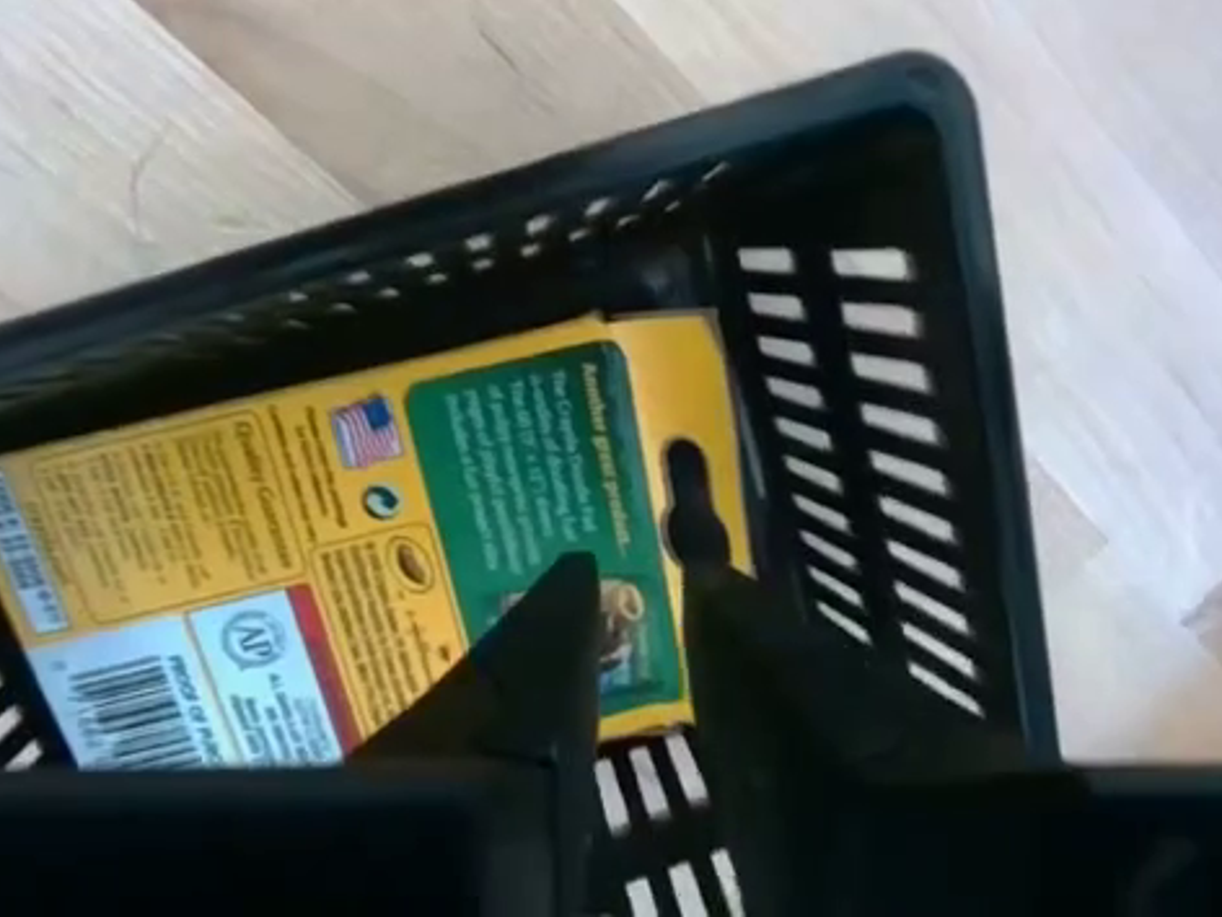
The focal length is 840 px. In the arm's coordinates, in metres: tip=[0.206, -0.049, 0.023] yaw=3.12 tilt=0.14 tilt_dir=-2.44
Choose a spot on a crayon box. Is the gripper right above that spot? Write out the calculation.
Crayon box: at (343, 568)
Going straight down, the gripper lands at: (621, 525)
Gap right in the image ≈ -0.044 m
Gap up in the image ≈ -0.006 m
Image right, in the arm's axes = (cos(yaw), sin(yaw)) = (cos(3.12), sin(3.12)) = (-1.000, 0.022)
Image up, in the arm's axes = (-sin(yaw), cos(yaw)) = (-0.022, -1.000)
Move = gap right * image right + gap up * image up = -0.044 * (-1.000, 0.022) + (-0.006) * (-0.022, -1.000) = (0.044, 0.005) m
Goal = tip + move = (0.206, -0.049) + (0.044, 0.005) = (0.250, -0.044) m
Length of the move = sqrt(0.044^2 + 0.005^2) = 0.044 m
Lined up (within 0.02 m)? 0.044 >= 0.02, so no
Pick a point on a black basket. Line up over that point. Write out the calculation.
Black basket: at (884, 374)
Going straight down, the gripper lands at: (621, 525)
Gap right in the image ≈ 0.030 m
Gap up in the image ≈ 0.027 m
Image right, in the arm's axes = (cos(yaw), sin(yaw)) = (cos(3.12), sin(3.12)) = (-1.000, 0.022)
Image up, in the arm's axes = (-sin(yaw), cos(yaw)) = (-0.022, -1.000)
Move = gap right * image right + gap up * image up = 0.030 * (-1.000, 0.022) + 0.027 * (-0.022, -1.000) = (-0.031, -0.026) m
Goal = tip + move = (0.206, -0.049) + (-0.031, -0.026) = (0.175, -0.075) m
Length of the move = sqrt((-0.031)^2 + (-0.026)^2) = 0.040 m
Lined up to begin with (within 0.02 m)? 0.040 >= 0.02, so no
